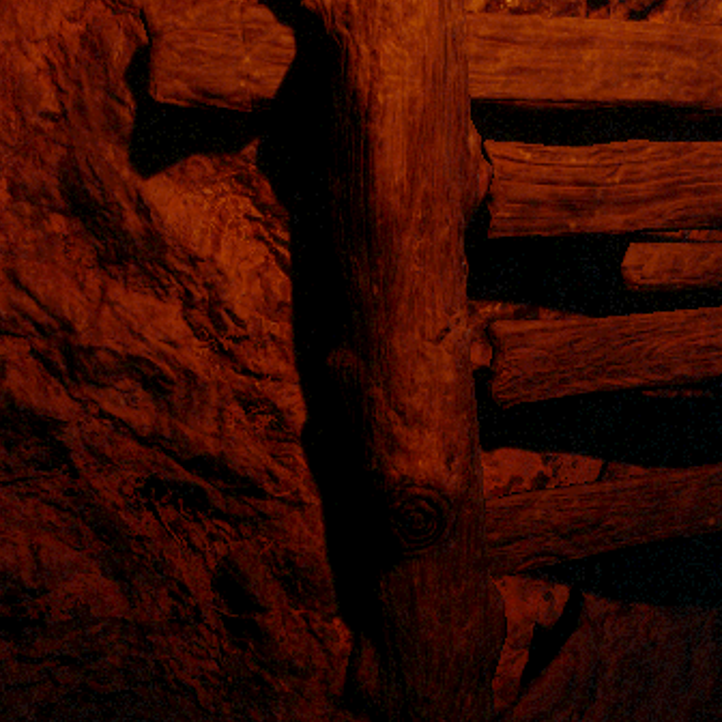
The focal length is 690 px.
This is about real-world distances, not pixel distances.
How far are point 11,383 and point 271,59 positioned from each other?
1170 mm

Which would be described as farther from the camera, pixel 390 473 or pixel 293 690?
pixel 293 690

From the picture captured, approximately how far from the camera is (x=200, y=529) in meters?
2.10

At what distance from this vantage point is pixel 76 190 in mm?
2013

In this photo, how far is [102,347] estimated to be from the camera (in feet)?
6.77

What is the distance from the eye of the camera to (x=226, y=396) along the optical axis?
79.1 inches

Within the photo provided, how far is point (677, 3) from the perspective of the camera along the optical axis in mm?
2264

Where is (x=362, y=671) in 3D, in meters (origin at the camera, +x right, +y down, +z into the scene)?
(0.01, 0.84, 1.77)

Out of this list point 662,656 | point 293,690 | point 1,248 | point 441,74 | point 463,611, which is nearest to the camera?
point 441,74

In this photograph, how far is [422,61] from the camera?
152 cm

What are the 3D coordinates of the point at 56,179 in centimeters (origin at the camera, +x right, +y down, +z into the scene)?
(-80, -47, 203)

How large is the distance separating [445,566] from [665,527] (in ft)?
3.08

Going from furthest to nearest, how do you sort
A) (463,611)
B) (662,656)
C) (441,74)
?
(662,656) → (463,611) → (441,74)

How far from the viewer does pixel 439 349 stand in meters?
1.61

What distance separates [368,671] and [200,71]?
61.4 inches

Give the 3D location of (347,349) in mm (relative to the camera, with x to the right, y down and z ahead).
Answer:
(-26, -17, 1699)

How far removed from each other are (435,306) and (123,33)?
1.08m

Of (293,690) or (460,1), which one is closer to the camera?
(460,1)

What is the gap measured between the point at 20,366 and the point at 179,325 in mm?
506

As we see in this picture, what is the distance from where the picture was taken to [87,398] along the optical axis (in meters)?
2.10

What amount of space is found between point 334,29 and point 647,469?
1.88m

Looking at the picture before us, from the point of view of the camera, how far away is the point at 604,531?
2.10m
